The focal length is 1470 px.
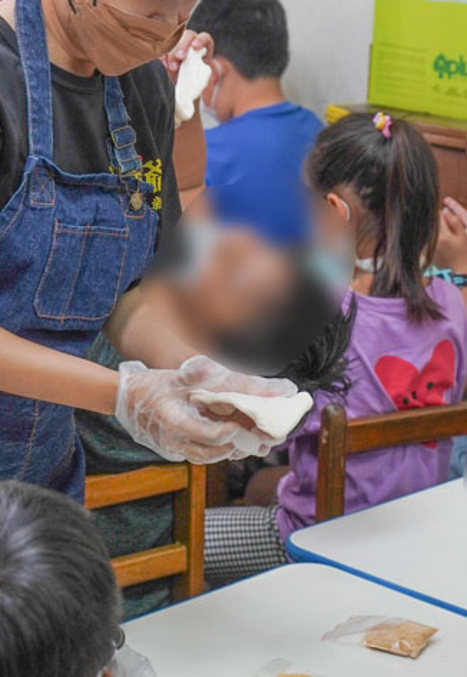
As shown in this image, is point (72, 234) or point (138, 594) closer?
point (72, 234)

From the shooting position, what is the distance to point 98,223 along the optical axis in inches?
58.6

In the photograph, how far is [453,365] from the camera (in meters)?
2.48

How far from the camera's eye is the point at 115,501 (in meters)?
2.10

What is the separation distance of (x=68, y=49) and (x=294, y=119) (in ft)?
4.64

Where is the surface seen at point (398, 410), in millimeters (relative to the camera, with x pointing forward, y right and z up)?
(2426, 273, -118)

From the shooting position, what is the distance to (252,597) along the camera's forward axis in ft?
6.28

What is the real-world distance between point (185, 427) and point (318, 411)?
1.00 metres

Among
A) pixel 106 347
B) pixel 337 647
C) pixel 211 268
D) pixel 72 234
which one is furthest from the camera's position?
pixel 106 347

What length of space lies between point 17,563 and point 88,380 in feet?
1.41

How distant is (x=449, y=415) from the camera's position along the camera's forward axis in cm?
232

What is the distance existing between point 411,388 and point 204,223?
130 cm

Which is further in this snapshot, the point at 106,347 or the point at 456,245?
the point at 456,245

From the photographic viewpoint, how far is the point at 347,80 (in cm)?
402

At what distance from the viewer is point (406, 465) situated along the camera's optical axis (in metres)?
2.44

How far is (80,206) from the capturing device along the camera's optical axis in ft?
4.82

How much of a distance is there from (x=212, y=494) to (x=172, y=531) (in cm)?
45

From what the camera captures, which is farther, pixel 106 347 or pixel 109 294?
pixel 106 347

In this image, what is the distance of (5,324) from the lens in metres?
1.47

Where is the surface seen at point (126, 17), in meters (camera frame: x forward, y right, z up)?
(1.40, -0.10, 0.31)

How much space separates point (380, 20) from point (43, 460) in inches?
95.5

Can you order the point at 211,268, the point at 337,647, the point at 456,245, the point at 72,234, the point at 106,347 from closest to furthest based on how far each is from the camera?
the point at 211,268, the point at 72,234, the point at 337,647, the point at 106,347, the point at 456,245

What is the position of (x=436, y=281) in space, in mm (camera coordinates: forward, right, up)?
(2443, 338, 96)
